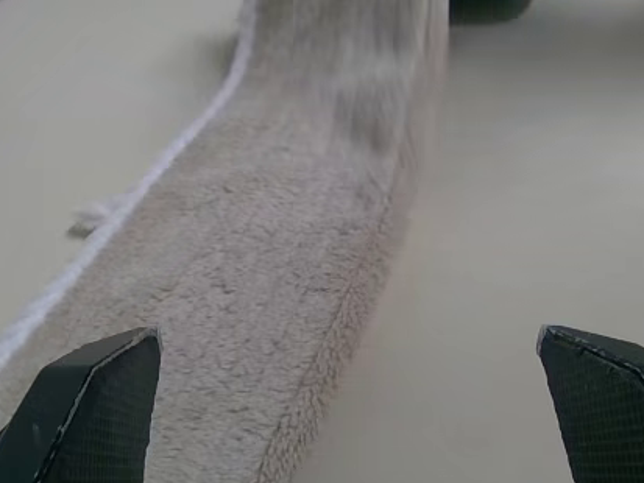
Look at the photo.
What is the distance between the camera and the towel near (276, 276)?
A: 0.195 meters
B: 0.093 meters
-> A
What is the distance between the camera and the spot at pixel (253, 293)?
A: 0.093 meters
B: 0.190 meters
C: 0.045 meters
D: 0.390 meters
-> B
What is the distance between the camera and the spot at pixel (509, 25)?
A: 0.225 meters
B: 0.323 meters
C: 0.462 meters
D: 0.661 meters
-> B
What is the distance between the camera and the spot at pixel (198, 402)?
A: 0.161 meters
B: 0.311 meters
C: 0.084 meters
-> A
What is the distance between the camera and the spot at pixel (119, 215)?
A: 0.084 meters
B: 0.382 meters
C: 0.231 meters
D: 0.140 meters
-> C
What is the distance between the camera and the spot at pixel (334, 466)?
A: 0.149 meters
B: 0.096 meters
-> A
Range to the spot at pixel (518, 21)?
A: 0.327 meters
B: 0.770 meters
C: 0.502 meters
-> A
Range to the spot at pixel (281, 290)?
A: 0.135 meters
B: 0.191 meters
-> B
